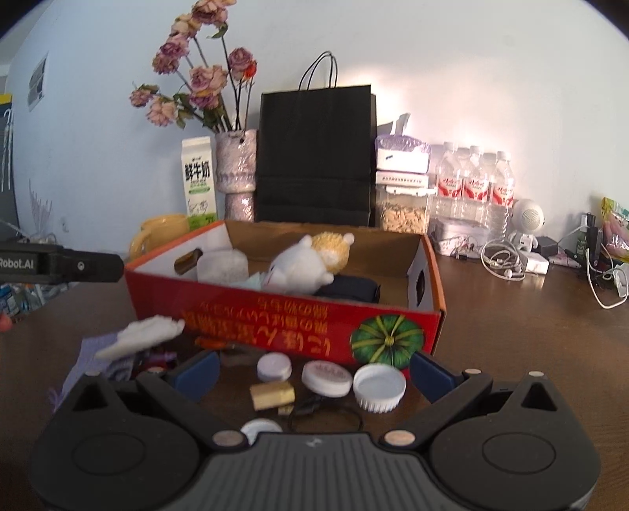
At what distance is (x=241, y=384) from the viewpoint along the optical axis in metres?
0.232

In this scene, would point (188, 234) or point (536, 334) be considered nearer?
point (536, 334)

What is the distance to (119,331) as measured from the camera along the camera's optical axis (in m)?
0.293

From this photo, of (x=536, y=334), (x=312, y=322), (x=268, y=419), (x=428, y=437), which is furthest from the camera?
(x=536, y=334)

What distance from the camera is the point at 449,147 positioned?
20.92 inches

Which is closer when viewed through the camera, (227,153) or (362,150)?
(362,150)

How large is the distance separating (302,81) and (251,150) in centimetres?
22.1

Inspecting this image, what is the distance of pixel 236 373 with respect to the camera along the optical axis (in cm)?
24.3

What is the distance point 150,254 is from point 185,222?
18.5 centimetres

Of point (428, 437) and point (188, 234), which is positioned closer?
point (428, 437)

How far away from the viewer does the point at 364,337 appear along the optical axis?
22.4cm

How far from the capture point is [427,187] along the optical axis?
1.629 ft

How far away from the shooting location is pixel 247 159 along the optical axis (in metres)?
0.611

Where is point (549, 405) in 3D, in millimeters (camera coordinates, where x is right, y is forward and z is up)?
(69, 59, -35)

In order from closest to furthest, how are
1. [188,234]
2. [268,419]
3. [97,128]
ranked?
[268,419] < [188,234] < [97,128]

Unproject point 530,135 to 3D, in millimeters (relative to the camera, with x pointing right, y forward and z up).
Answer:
(498, 474, 345)

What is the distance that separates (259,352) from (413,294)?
0.194m

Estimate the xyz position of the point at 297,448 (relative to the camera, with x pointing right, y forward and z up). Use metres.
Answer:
(-0.004, 0.054, -0.034)

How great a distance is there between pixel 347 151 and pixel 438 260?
27.4 cm

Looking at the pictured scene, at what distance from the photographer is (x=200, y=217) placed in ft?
2.104

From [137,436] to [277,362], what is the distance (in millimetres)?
198

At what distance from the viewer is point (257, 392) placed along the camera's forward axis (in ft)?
0.678

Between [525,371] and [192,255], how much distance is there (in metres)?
0.442
